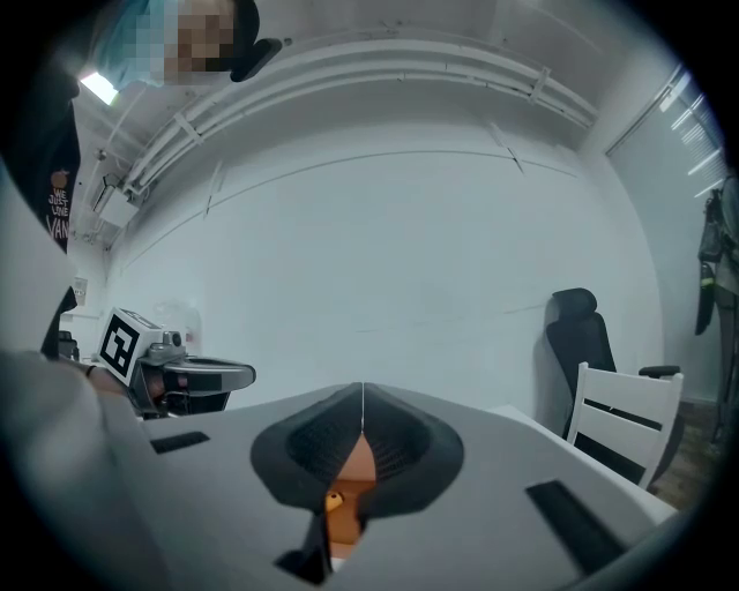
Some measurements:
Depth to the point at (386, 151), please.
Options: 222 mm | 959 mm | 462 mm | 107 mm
959 mm
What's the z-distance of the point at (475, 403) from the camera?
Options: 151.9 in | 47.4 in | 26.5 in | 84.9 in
26.5 in
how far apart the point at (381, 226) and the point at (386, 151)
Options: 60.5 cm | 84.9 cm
60.5 cm
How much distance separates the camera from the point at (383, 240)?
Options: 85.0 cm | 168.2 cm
85.0 cm
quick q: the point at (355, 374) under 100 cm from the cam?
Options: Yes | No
Yes
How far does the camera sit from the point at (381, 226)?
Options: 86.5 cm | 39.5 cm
86.5 cm
